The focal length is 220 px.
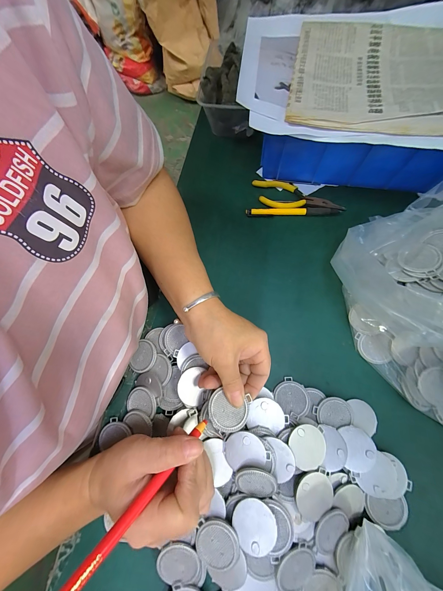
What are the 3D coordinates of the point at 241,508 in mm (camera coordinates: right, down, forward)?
(19, 204, 211)

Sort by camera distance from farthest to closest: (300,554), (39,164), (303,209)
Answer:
(303,209), (300,554), (39,164)

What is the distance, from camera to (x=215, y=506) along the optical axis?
0.705 ft

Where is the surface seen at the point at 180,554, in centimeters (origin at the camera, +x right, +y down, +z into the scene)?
(-3.9, 24.5, 20.9)

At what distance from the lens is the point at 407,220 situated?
273mm

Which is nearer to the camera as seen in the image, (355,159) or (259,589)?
(259,589)

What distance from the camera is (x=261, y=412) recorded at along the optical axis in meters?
0.239

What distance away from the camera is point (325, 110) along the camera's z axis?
27.2cm

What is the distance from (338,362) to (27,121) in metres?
0.341

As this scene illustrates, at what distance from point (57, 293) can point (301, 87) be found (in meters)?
0.373

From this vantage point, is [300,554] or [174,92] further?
[174,92]

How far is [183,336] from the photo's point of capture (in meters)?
0.271

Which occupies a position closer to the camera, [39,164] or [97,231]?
[39,164]

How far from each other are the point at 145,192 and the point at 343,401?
0.322m

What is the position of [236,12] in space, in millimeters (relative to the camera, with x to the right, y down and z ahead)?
(124, -2275, 1772)

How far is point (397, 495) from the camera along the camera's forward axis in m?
0.223

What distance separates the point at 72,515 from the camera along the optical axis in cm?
18.7

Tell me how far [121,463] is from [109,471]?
0.61 inches

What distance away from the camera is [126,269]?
202mm

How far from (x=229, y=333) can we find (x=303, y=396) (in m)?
0.126

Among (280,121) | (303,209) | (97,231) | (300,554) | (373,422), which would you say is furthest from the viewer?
(303,209)

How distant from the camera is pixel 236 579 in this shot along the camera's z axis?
0.200 metres

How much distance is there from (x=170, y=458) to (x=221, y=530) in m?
0.107
